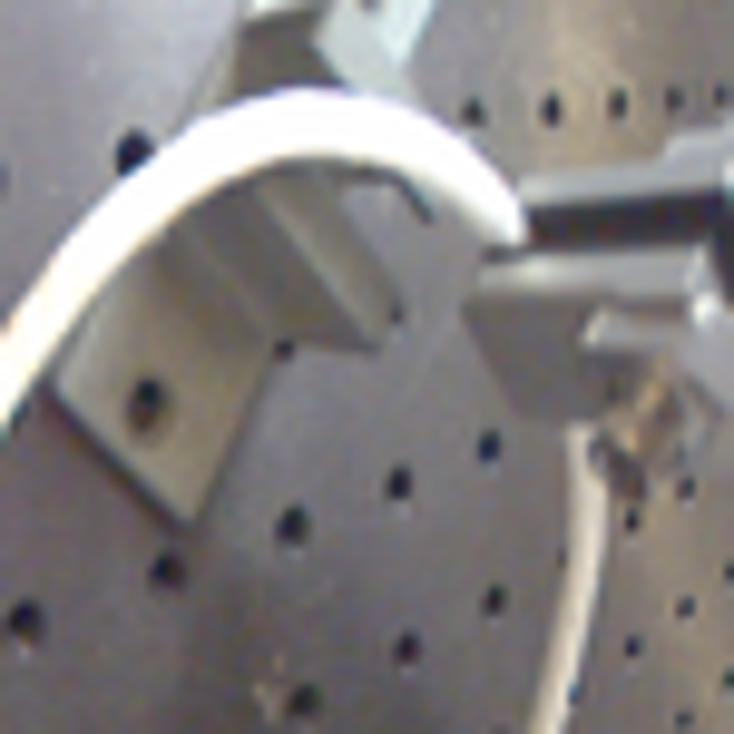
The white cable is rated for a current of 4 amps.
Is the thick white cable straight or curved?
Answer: Curved into an arch
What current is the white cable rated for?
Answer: The white cable is rated for 4 amps.
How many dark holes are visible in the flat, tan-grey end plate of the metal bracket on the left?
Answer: One
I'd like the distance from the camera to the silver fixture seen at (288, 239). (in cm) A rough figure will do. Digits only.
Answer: 13
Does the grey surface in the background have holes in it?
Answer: Yes, the grey surface is dotted with dark holes.
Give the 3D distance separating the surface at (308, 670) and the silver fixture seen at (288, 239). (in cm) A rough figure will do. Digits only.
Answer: 7
